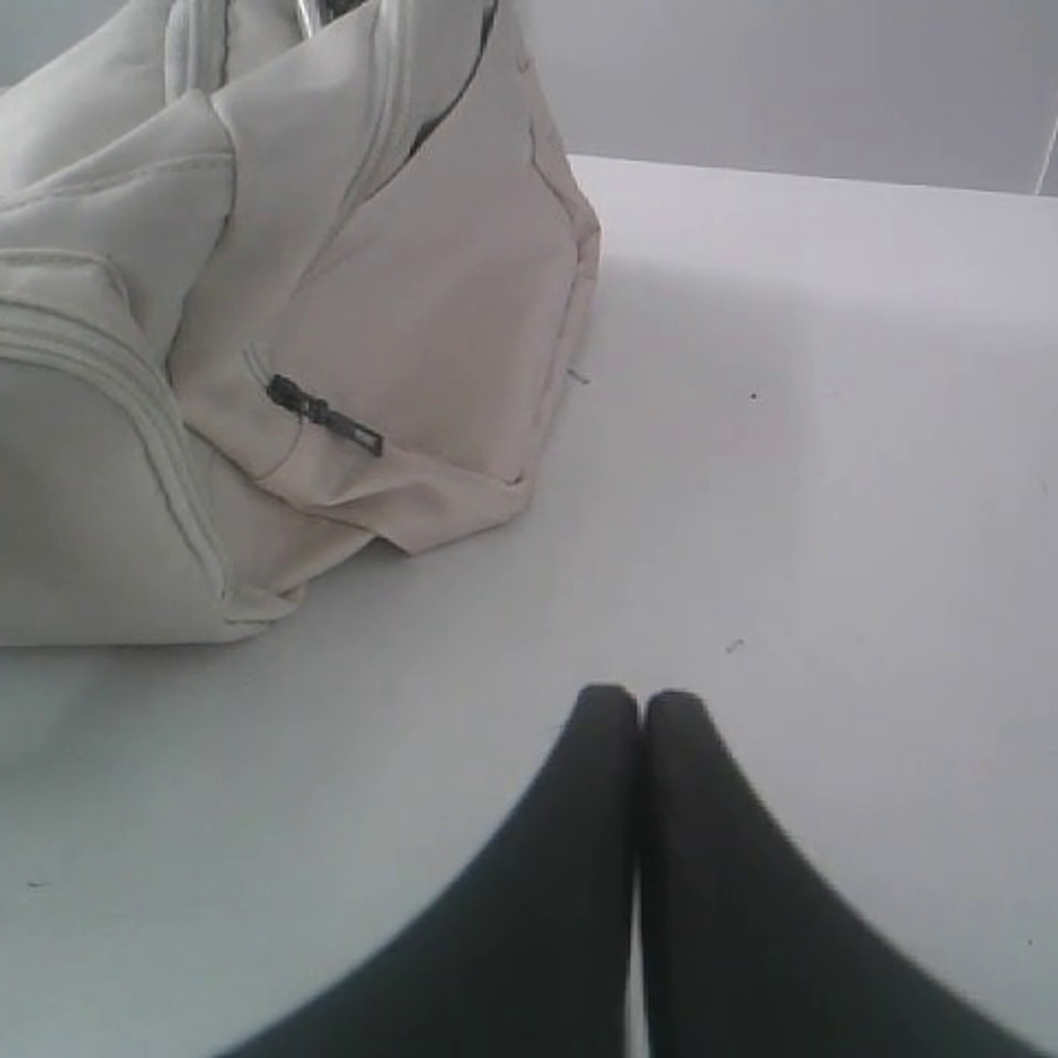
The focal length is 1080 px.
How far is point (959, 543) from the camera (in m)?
0.41
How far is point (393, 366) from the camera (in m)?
0.38
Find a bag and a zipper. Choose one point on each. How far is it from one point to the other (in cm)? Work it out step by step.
Bag: at (270, 274), depth ≈ 27.7 cm
Zipper: at (283, 391), depth ≈ 34.1 cm
Difference across the image ≈ 3.0 cm
Depth difference = 34.1 - 27.7 = 6.4 cm
Total distance = √(difference across the image² + depth difference²) = √(3.0² + 6.4²) = 7.1 cm
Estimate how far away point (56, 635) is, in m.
0.30
